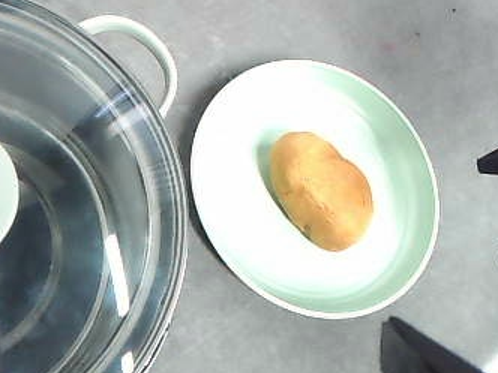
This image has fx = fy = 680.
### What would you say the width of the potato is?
2.5 in

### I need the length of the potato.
3.7 in

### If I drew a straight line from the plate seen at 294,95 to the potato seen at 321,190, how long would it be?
4.0 in

